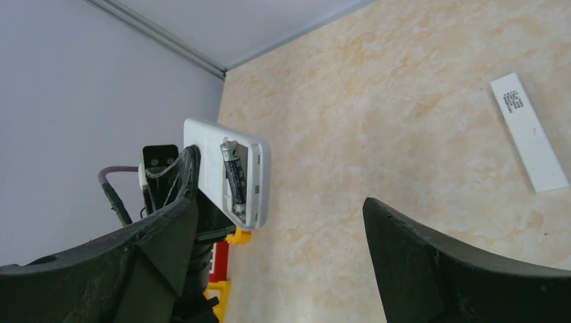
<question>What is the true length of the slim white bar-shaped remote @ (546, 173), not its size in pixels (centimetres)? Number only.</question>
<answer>14.9</answer>
